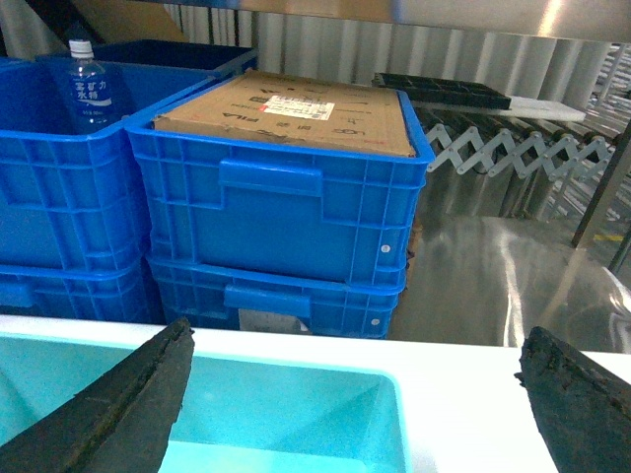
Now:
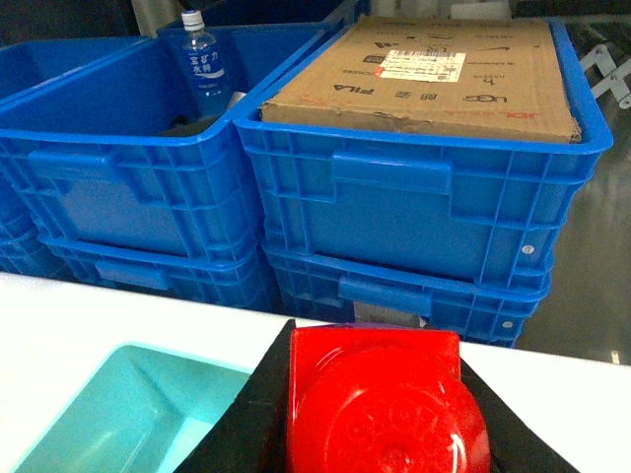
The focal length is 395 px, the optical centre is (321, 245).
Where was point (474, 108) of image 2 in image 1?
[340, 136]
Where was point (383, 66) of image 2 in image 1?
[266, 105]
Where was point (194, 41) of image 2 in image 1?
[81, 69]
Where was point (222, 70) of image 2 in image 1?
[110, 100]
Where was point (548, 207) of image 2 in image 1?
[397, 210]
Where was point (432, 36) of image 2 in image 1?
[308, 90]
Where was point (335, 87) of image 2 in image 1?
[224, 114]
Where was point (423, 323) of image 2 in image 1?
[304, 328]
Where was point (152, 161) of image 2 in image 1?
[31, 157]
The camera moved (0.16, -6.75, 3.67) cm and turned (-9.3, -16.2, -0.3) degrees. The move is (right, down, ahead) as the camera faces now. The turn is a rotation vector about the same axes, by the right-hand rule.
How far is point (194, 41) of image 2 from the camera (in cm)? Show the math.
Same point in image 1: (81, 69)
Lens distortion: small
Corrected for the turn = (81, 69) rotated by (9.3, 16.2, 0.3) degrees = (203, 12)
Disparity in y = 12 − 41 = -29 px
Pixels from centre = 12 − 245 = -233 px
Depth = (focal length × move down − pixels from centre × move ahead) ÷ disparity = (395 × (-6.75) − (-233) × 3.67) ÷ (-29) = (-2666.25 − (-855.11)) ÷ (-29) = -1811.14 ÷ (-29) = 62.5 cm
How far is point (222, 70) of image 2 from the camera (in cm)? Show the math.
Same point in image 1: (110, 100)
Lens distortion: small
Corrected for the turn = (110, 100) rotated by (9.3, 16.2, 0.3) degrees = (229, 41)
Disparity in y = 41 − 70 = -29 px
Pixels from centre = 41 − 245 = -204 px
Depth = (focal length × move down − pixels from centre × move ahead) ÷ disparity = (395 × (-6.75) − (-204) × 3.67) ÷ (-29) = (-2666.25 − (-748.68)) ÷ (-29) = -1917.57 ÷ (-29) = 66.1 cm
